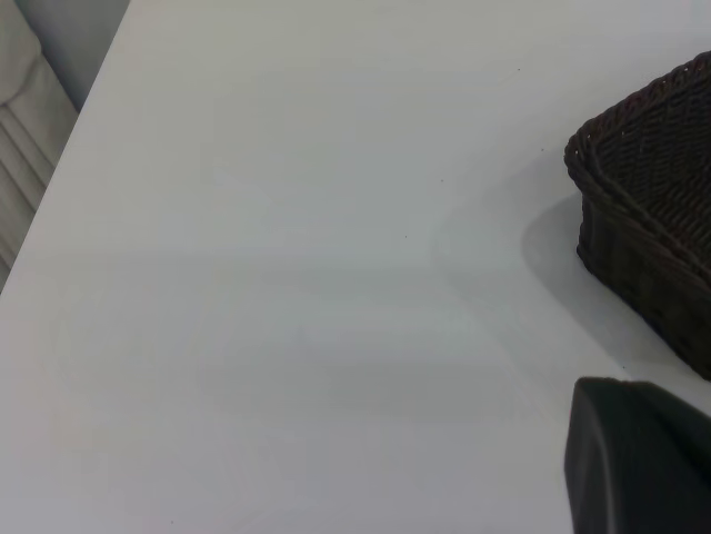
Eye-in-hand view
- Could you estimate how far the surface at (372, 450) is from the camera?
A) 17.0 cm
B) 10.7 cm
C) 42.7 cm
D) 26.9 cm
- C
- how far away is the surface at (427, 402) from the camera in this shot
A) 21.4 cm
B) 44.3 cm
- B
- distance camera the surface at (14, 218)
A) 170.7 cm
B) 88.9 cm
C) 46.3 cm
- B
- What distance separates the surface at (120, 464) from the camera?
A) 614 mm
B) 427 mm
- B
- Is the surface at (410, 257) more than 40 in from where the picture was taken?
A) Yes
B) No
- B
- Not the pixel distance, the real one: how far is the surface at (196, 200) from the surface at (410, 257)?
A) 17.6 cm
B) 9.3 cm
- A
